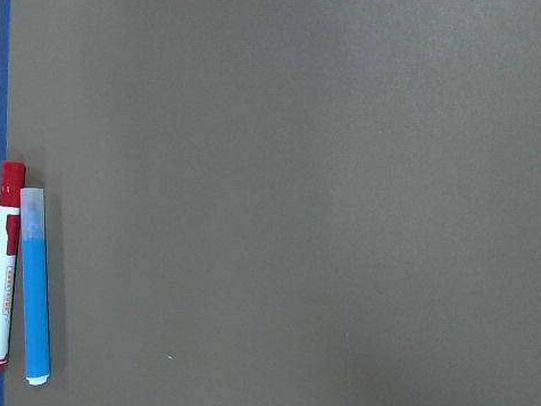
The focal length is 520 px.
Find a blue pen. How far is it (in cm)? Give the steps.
Position in the image: (32, 196)
Endpoints: (32, 187), (38, 384)
Size in the image = sqrt((38 - 32)**2 + (384 - 187)**2) = 197 px
Physical size ~ 13.3 cm
Depth = focal length * physical size / size in the image = 520 * 13.3 / 197 = 35.1 cm
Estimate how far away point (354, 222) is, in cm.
32.4
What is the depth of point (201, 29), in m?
0.34
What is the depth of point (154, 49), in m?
0.35
